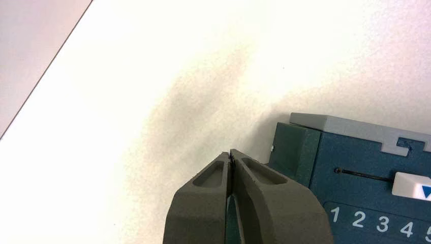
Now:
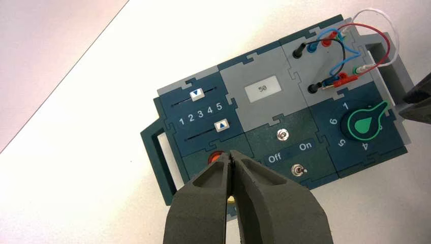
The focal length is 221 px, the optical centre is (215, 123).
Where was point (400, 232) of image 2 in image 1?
out of view
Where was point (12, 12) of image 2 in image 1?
out of view
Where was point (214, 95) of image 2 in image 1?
out of view
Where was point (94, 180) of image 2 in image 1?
out of view
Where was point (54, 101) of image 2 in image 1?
out of view
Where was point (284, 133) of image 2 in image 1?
out of view
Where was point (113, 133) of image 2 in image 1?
out of view
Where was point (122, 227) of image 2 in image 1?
out of view
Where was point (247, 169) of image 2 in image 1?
on the gripper
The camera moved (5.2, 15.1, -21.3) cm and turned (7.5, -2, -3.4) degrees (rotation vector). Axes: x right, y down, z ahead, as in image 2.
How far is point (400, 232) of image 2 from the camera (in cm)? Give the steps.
Same point in image 1: out of view, so can't triangulate
Depth ≈ 39.3 cm
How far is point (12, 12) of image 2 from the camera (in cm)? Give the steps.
Same point in image 1: out of view, so can't triangulate
Depth ≈ 45.8 cm
